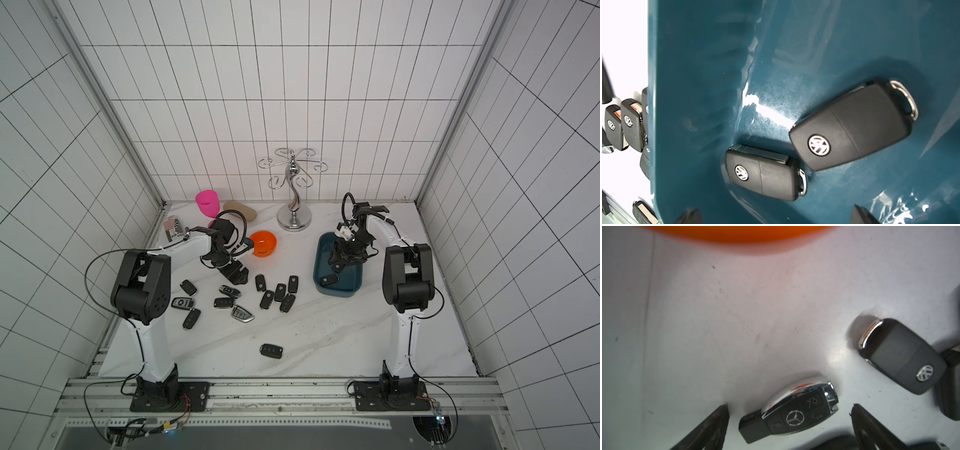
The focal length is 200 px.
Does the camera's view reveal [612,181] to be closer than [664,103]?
No

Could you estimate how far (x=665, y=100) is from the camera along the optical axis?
0.10 meters

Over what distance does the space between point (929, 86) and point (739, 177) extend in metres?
0.14

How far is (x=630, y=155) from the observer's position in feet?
0.98

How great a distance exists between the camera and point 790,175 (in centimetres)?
14.7

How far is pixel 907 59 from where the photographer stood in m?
0.10

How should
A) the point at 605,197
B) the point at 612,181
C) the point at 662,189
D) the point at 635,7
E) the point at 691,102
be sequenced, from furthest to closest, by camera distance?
the point at 605,197, the point at 612,181, the point at 635,7, the point at 662,189, the point at 691,102

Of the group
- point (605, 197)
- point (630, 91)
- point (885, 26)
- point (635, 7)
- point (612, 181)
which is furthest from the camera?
point (605, 197)

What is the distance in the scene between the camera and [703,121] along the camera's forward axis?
140 mm

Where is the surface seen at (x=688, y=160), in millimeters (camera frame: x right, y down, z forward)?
(-70, 34, 151)

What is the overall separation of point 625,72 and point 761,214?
8.12 inches

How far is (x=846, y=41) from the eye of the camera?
0.11 m

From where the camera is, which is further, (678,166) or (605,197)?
(605,197)

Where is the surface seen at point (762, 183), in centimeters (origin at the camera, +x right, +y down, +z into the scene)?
(-1.5, 5.1, 15.9)

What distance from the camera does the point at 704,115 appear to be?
0.449ft

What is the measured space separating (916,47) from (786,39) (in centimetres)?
6.7

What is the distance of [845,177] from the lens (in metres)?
0.14

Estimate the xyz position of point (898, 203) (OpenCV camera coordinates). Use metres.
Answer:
(0.074, 0.053, 0.133)

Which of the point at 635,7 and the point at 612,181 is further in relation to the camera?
the point at 612,181

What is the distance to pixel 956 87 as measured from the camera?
0.10 m

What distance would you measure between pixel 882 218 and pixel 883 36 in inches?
4.41

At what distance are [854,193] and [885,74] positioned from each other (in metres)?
0.08
